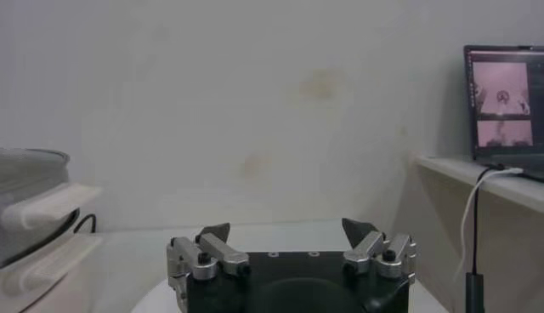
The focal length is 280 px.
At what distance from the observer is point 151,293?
403 millimetres

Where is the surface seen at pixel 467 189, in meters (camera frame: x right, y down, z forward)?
(0.523, 0.074, 0.750)

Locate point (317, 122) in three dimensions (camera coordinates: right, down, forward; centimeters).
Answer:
(9.9, -9.0, 64.8)

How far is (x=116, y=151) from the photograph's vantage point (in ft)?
1.961

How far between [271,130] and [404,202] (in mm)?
397

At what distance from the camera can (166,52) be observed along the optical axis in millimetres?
570

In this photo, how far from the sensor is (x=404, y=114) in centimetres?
67.7

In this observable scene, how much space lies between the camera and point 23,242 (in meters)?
0.269

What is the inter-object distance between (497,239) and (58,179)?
1.003 metres

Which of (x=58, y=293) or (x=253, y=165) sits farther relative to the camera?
(x=253, y=165)

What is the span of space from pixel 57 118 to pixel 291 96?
49.2 centimetres

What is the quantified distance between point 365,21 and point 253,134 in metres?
0.354

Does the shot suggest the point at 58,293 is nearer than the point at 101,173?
Yes

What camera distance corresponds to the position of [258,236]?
1.995ft

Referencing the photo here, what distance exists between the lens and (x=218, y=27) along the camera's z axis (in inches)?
22.63

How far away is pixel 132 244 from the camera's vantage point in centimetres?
56.6

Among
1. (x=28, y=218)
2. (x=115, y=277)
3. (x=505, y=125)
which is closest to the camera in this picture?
(x=28, y=218)

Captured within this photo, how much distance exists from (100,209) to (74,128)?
0.597 feet

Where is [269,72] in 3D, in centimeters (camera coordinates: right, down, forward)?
(-1.2, -19.3, 60.8)

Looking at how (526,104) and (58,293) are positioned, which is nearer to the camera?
(58,293)

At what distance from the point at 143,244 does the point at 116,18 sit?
45.2 cm

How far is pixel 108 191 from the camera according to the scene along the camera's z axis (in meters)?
0.613

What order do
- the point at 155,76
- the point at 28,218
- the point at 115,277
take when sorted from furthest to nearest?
the point at 155,76 → the point at 115,277 → the point at 28,218
